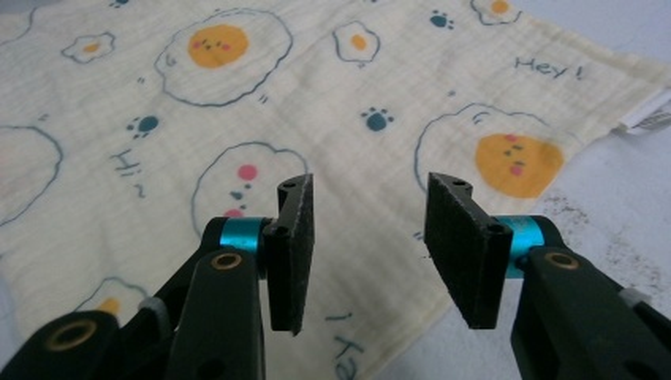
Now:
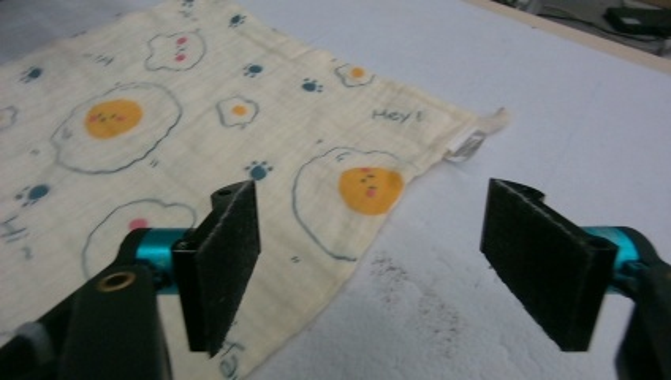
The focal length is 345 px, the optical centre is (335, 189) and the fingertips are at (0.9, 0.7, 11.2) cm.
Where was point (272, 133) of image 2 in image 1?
[396, 77]
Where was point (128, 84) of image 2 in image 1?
[230, 10]
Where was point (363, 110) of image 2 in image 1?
[503, 56]
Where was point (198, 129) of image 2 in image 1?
[310, 59]
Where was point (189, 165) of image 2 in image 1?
[300, 102]
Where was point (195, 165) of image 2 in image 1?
[307, 103]
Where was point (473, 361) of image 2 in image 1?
out of view
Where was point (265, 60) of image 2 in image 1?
out of view
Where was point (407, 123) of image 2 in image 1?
[562, 80]
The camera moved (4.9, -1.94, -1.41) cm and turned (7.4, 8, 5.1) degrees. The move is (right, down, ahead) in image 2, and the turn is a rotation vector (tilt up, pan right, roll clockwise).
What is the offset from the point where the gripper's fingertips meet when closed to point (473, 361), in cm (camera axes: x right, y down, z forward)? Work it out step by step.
In image 1: out of view, so can't triangulate
Depth ~ 14.1 cm
Right of the camera = (x - centre x) * depth / focal length = (473 - 335) * 14.1 / 345 = 5.6 cm
Down from the camera = (y - centre y) * depth / focal length = (361 - 189) * 14.1 / 345 = 7.0 cm
Offset = (right, down, depth) - fingertips = (5.6, 7.0, 14.1) - (0.9, 0.7, 11.2) = (4.7, 6.3, 2.9) cm
Between the fingers? no
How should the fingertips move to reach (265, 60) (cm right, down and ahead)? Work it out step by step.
In image 1: out of view, so can't triangulate
Depth ~ 27.0 cm
Right of the camera = (x - centre x) * depth / focal length = (265 - 335) * 27.0 / 345 = -5.5 cm
Down from the camera = (y - centre y) * depth / focal length = (60 - 189) * 27.0 / 345 = -10.1 cm
Offset = (right, down, depth) - fingertips = (-5.5, -10.1, 27.0) - (0.9, 0.7, 11.2) = (-6.4, -10.8, 15.8) cm
Between the fingers? no
